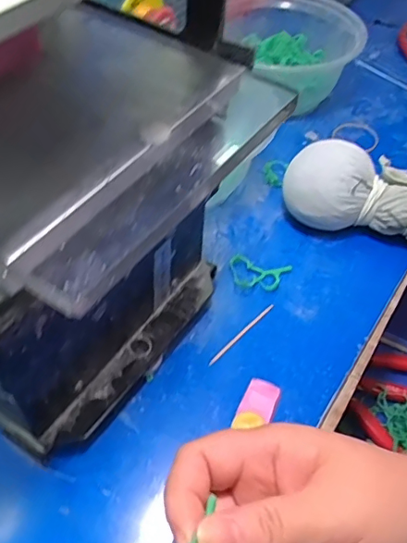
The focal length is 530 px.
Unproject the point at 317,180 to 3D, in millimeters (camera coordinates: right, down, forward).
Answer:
(75, -59, 357)

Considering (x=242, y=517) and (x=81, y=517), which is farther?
(x=81, y=517)

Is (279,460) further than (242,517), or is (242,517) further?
(279,460)

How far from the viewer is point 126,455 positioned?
0.272 m

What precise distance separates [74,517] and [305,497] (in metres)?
0.126

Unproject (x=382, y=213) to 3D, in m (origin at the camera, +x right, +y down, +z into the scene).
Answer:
(0.120, -0.039, 0.363)

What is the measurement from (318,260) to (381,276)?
0.045 metres

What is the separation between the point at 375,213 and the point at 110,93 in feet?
0.715

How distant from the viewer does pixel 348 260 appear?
37.5 centimetres

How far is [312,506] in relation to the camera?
0.183 m

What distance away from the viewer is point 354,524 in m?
0.182

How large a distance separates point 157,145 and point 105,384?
0.142 m

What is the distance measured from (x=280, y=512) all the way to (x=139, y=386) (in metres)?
0.136

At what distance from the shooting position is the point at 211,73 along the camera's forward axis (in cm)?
23.0

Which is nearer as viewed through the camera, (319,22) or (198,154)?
(198,154)

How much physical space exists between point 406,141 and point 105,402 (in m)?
0.340

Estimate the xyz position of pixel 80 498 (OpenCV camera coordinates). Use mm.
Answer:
(-62, 113, 258)

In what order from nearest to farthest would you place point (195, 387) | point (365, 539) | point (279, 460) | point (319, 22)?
1. point (365, 539)
2. point (279, 460)
3. point (195, 387)
4. point (319, 22)

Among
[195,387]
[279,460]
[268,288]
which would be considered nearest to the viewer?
[279,460]

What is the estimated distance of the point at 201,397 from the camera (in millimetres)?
296

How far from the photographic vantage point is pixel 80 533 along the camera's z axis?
0.815 ft

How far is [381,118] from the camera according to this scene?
0.479 m

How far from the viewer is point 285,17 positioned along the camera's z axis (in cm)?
50.3
